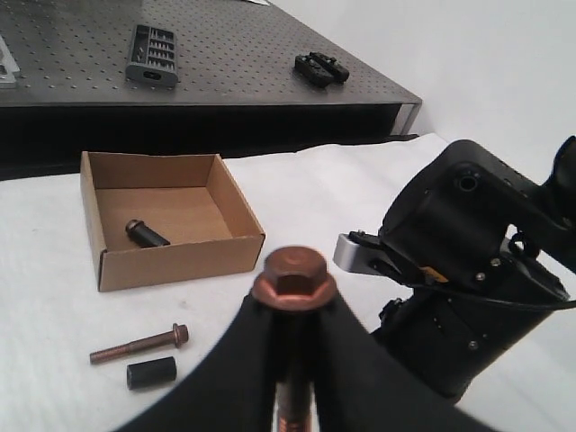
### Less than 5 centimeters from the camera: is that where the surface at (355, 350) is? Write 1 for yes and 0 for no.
0

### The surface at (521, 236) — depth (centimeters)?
27.0 centimeters.

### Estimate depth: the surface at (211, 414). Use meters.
0.063 meters.

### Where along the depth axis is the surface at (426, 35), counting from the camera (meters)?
0.914 meters.

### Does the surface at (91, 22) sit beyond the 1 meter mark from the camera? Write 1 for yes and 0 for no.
0

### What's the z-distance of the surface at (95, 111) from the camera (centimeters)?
53.6 centimeters.

